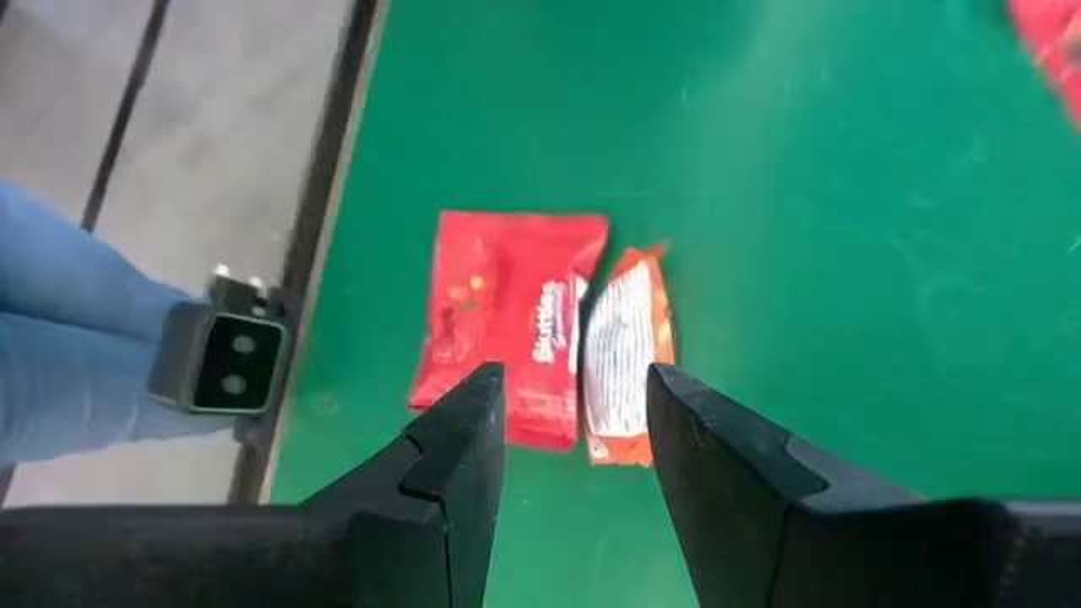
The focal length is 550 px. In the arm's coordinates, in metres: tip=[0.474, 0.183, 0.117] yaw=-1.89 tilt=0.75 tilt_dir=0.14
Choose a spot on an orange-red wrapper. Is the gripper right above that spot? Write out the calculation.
Orange-red wrapper: at (617, 357)
Where the gripper would land: (676, 429)
Error right in the image: about -0.015 m
Error up in the image: about 0.024 m
Image right, in the arm's axes = (cos(yaw), sin(yaw)) = (cos(-1.89), sin(-1.89)) = (-0.314, -0.949)
Image up, in the arm's axes = (-sin(yaw), cos(yaw)) = (0.949, -0.314)
Move = error right * image right + error up * image up = -0.015 * (-0.314, -0.949) + 0.024 * (0.949, -0.314) = (0.027, 0.007) m
Goal = tip + move = (0.474, 0.183) + (0.027, 0.007) = (0.501, 0.190) m
Distance to move = sqrt(0.027^2 + 0.007^2) = 0.028 m
Lined up (within 0.02 m)? 0.028 >= 0.02, so no
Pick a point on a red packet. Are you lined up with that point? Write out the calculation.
Red packet: at (504, 326)
Where the gripper would land: (676, 429)
Error right in the image: about -0.061 m
Error up in the image: about 0.041 m
Image right, in the arm's axes = (cos(yaw), sin(yaw)) = (cos(-1.89), sin(-1.89)) = (-0.314, -0.949)
Image up, in the arm's axes = (-sin(yaw), cos(yaw)) = (0.949, -0.314)
Move = error right * image right + error up * image up = -0.061 * (-0.314, -0.949) + 0.041 * (0.949, -0.314) = (0.058, 0.045) m
Goal = tip + move = (0.474, 0.183) + (0.058, 0.045) = (0.532, 0.228) m
Distance to move = sqrt(0.058^2 + 0.045^2) = 0.073 m
Lined up (within 0.02 m)? 0.073 >= 0.02, so no
